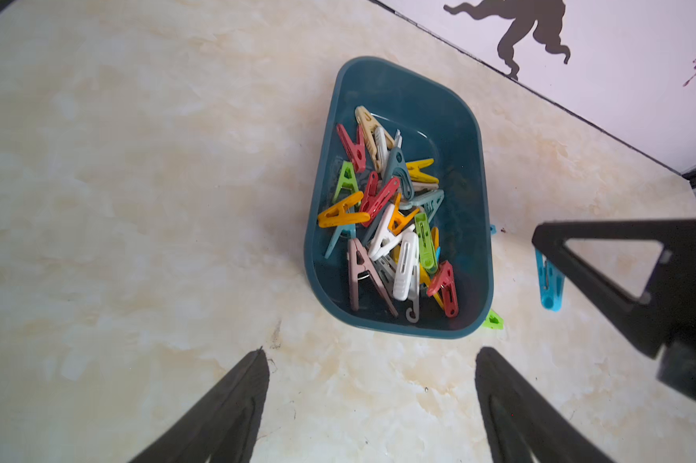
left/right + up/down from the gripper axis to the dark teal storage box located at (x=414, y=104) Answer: 2.2 inches to the right and 2.3 inches up
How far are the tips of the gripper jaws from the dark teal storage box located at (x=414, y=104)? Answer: 11.3 inches
